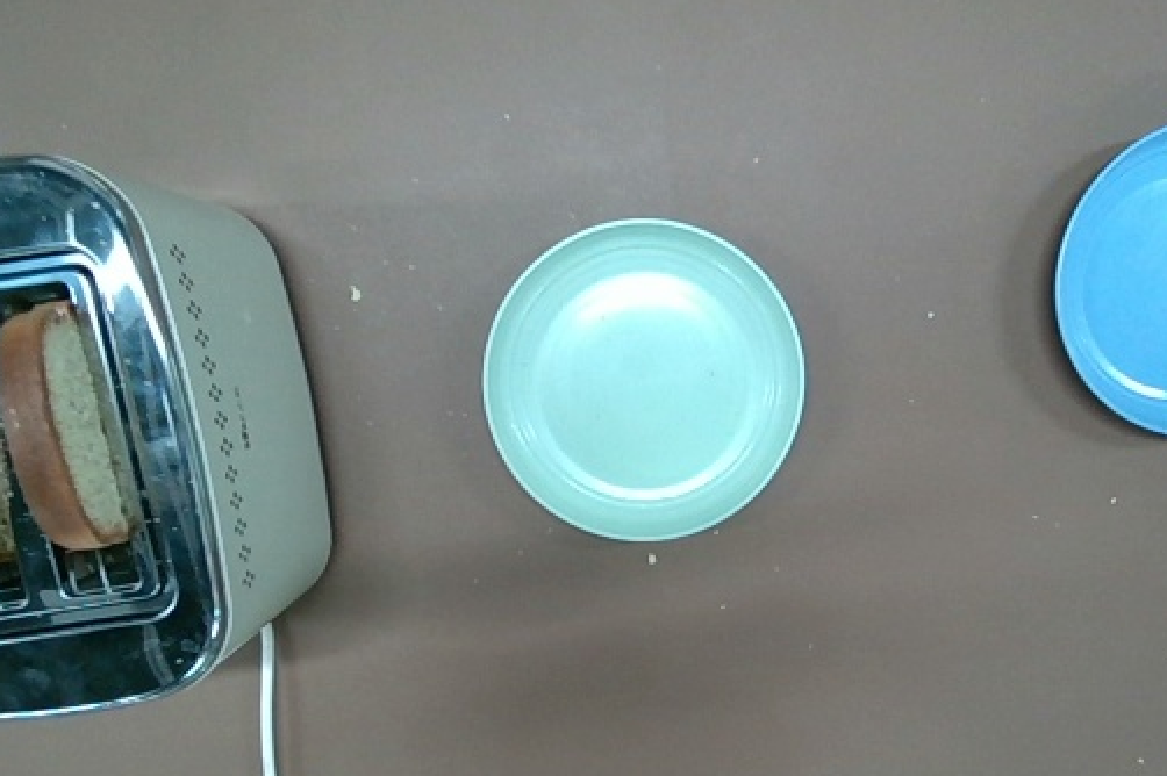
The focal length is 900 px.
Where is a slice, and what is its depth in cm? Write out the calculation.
Pixel: (49, 389)
Edge pixels: (25, 312), (93, 546)
Size in the image = sqrt((93 - 25)^2 + (546 - 312)^2) = 244 px
Actual size: about 9.8 cm
Depth = focal length * actual size / size in the image = 900 * 9.8 / 244 = 36.1 cm
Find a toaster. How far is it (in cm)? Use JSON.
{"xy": [173, 284], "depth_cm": 40.5}
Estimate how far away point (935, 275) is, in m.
0.574
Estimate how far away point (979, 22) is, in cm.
55.1
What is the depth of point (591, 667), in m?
0.608
